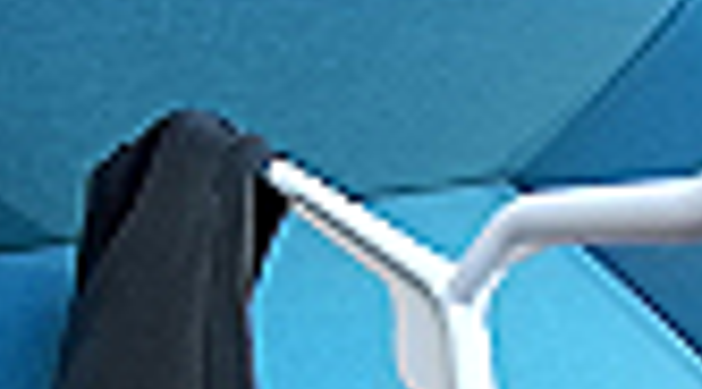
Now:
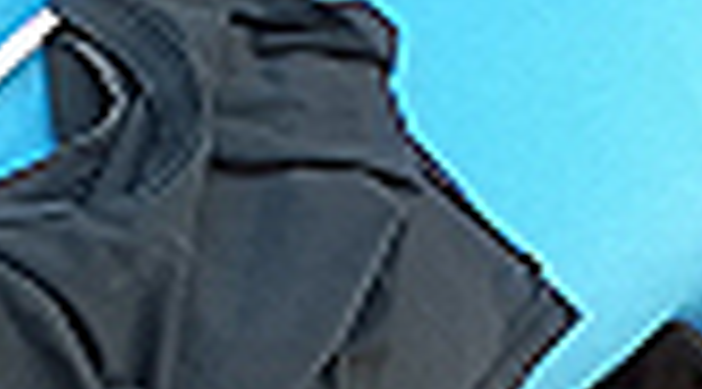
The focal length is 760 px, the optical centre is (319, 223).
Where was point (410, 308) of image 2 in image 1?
out of view
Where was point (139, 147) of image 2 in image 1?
out of view
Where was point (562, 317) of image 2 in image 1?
out of view
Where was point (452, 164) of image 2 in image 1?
out of view
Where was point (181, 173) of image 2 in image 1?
out of view
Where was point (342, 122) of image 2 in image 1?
out of view
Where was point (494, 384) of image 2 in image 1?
out of view
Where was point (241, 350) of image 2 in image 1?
out of view
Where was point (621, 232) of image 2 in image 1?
out of view
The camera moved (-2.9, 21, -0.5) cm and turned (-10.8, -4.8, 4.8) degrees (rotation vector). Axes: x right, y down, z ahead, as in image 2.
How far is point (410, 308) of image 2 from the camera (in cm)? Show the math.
Same point in image 1: out of view, so can't triangulate
Depth by eye ~ 42.9 cm
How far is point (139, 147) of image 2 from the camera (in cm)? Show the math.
Same point in image 1: out of view, so can't triangulate
Depth by eye ~ 36.9 cm
